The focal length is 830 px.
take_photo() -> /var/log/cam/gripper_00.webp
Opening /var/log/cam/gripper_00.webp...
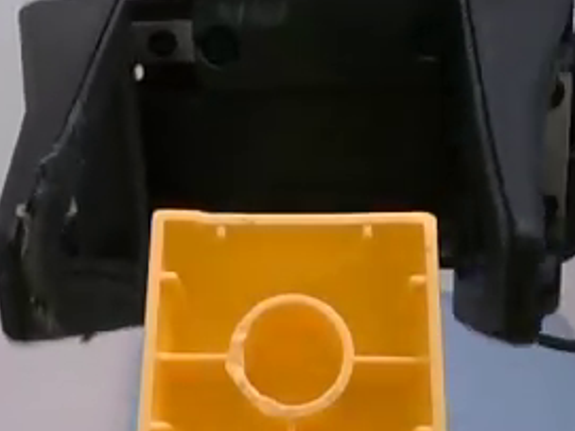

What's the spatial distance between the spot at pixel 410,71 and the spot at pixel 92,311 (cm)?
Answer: 8.2 centimeters
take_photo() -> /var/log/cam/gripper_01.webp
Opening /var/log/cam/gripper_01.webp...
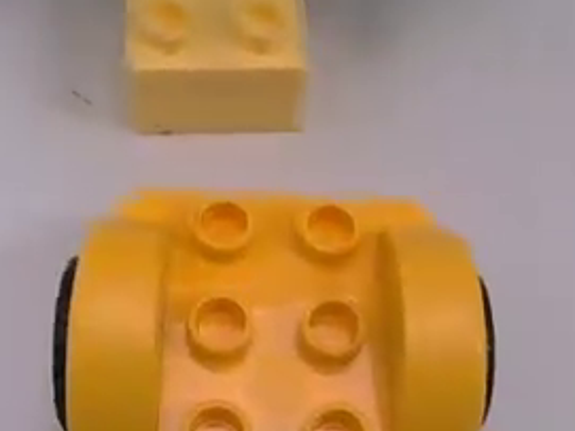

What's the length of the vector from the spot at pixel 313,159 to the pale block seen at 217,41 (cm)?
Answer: 2.9 centimeters
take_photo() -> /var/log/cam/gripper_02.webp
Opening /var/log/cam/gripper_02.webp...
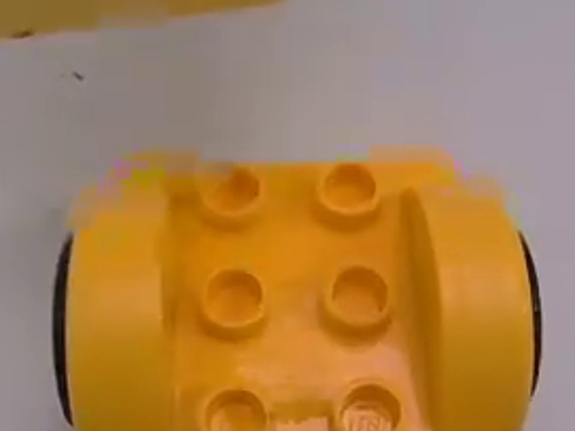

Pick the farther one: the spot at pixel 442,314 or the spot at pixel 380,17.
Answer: The spot at pixel 380,17
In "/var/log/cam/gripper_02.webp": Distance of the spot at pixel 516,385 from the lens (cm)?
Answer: 9.7 centimeters
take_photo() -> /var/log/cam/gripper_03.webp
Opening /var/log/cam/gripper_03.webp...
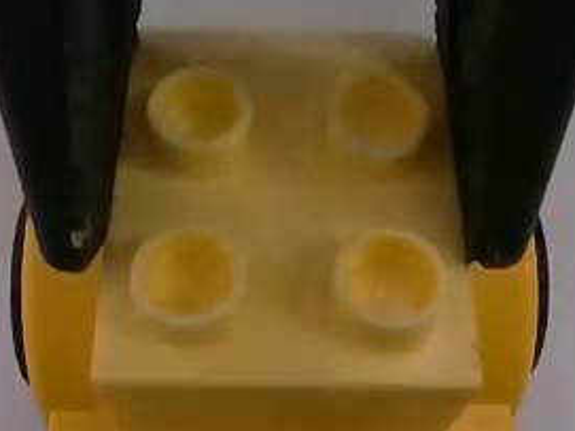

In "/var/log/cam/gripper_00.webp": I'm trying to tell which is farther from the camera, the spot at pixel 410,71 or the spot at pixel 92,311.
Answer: The spot at pixel 410,71
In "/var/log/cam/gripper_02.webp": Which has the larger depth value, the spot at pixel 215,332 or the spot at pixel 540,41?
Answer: The spot at pixel 540,41
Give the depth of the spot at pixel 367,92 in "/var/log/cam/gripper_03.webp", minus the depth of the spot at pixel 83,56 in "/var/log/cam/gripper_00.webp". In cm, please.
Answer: -5.8 centimeters
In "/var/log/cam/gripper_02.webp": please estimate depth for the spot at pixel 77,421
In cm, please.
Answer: 9.7 centimeters
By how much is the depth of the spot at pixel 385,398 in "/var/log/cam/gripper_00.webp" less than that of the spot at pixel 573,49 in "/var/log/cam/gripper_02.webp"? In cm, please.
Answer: 7.2 centimeters
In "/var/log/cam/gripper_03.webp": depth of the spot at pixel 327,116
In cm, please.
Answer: 7.9 centimeters
